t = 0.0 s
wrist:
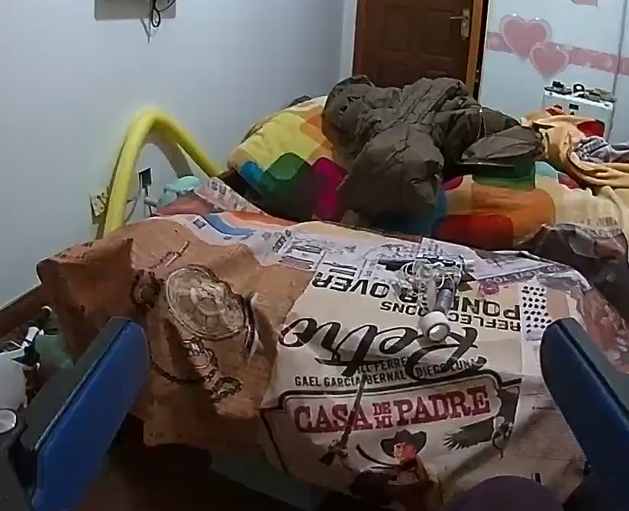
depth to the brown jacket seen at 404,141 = 0.890 m
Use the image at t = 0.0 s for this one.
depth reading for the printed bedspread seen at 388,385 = 0.604 m
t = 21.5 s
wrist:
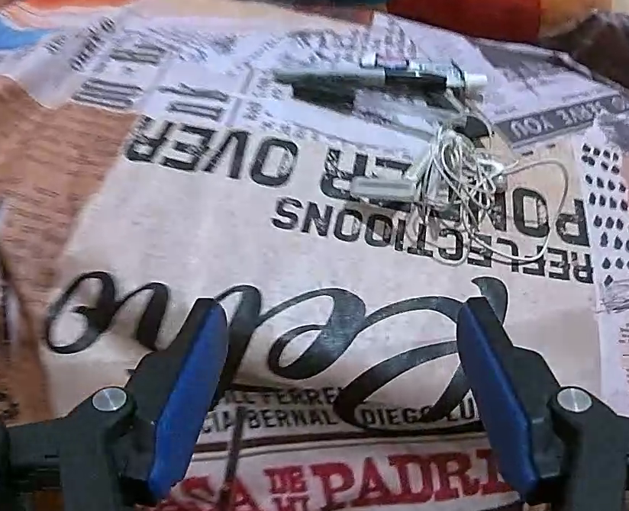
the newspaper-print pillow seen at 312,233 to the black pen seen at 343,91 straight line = 0.127 m
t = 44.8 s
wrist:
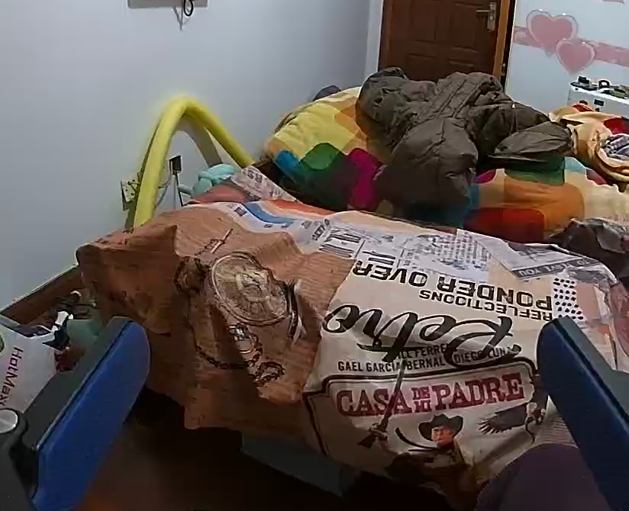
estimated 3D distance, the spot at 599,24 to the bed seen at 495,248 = 2.002 m
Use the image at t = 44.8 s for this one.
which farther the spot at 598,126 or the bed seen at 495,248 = the spot at 598,126
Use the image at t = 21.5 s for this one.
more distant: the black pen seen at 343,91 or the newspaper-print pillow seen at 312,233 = the black pen
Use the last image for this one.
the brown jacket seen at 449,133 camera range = 0.901 m
